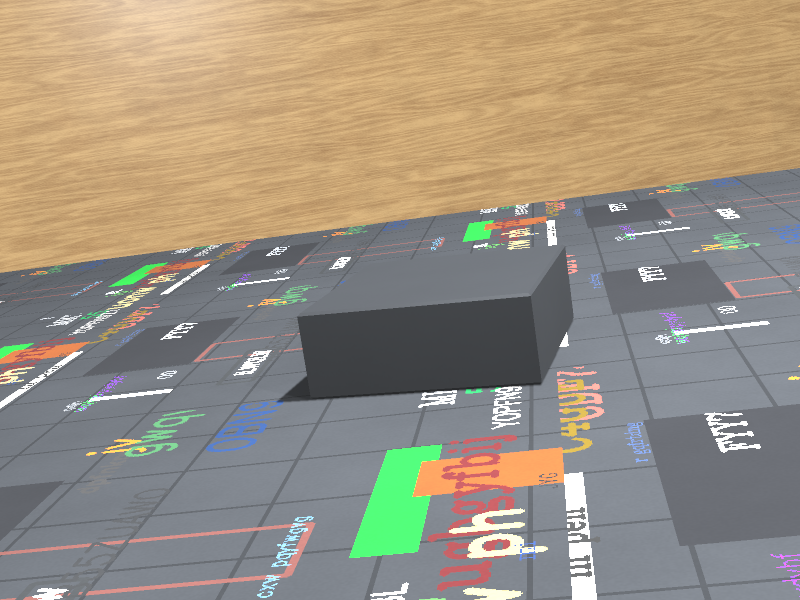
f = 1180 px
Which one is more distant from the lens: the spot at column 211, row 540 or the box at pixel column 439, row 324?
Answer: the box at pixel column 439, row 324
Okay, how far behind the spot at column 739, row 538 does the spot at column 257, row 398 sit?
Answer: 5.5 inches
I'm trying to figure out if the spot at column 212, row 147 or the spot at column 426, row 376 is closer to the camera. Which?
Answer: the spot at column 426, row 376
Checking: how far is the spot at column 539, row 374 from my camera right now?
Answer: 12.6 inches
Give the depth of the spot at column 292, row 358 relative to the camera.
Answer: 15.5 inches
